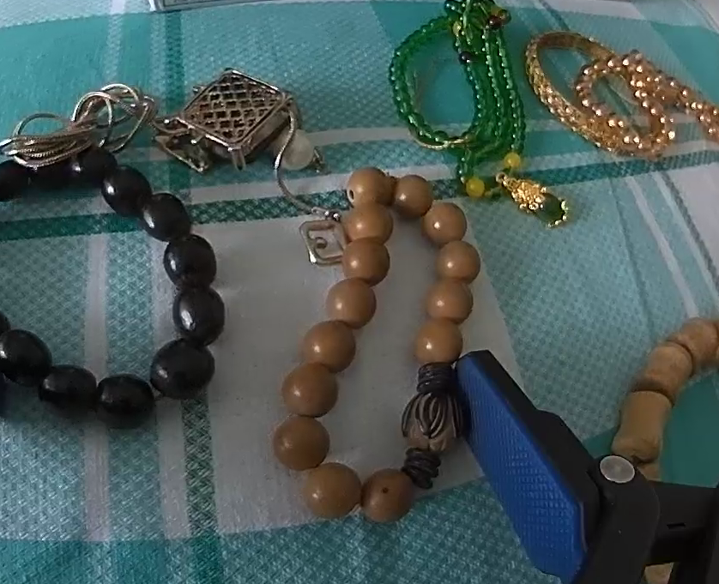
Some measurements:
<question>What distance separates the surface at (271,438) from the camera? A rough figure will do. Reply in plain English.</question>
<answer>It's 11 cm away.</answer>
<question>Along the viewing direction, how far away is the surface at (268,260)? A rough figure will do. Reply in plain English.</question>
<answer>Maybe 13 cm.</answer>
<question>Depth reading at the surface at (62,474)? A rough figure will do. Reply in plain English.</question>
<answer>It's roughly 9 cm from the lens.</answer>
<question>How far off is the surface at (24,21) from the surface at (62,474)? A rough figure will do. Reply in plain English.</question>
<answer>~17 cm</answer>
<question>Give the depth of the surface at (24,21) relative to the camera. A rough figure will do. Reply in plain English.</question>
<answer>Approximately 15 cm.</answer>
